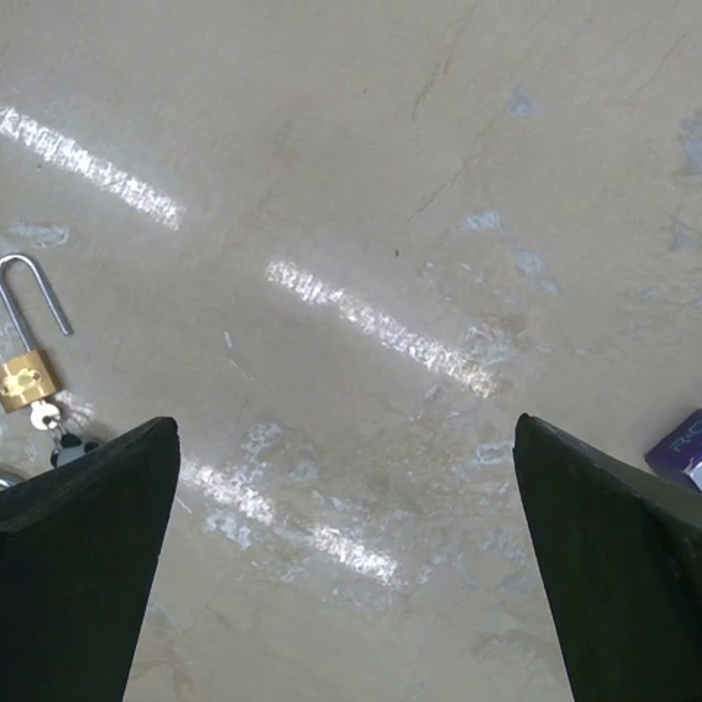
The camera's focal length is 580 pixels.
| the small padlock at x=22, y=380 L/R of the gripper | Left |
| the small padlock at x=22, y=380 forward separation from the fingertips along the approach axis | 11 centimetres |
